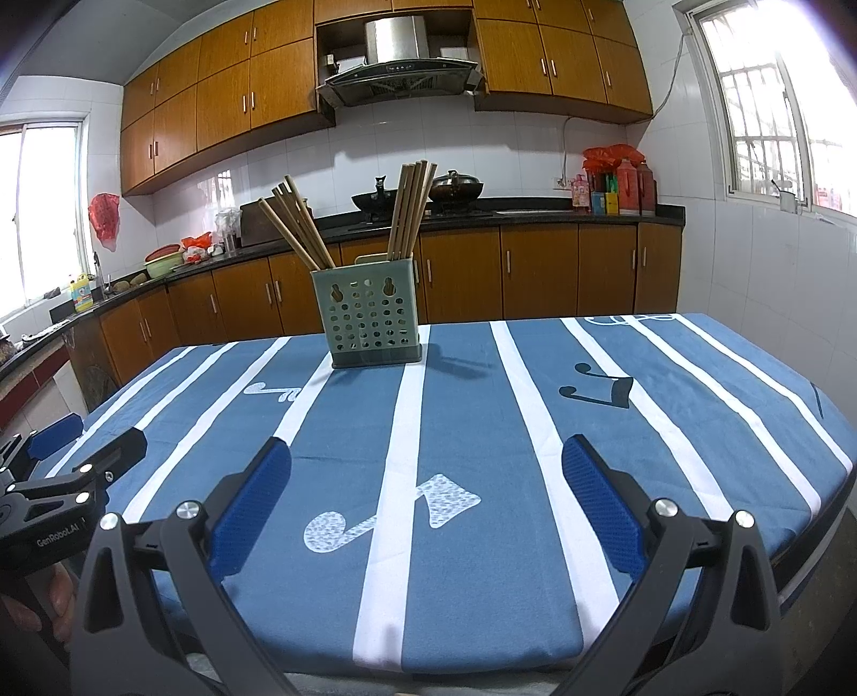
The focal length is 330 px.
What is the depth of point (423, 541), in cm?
19.9
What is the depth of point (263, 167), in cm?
175.9
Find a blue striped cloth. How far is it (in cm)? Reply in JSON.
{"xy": [427, 537], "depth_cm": 20.1}
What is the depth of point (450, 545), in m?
0.194
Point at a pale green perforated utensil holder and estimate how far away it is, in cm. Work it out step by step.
Location: (367, 300)
Endpoints: (321, 315), (415, 305)
Size in pixels = √((415 - 321)² + (315 - 305)²) = 95 px
Actual size ≈ 12.9 cm
Depth = focal length × actual size / size in pixels = 330 × 12.9 / 95 = 44.8 cm
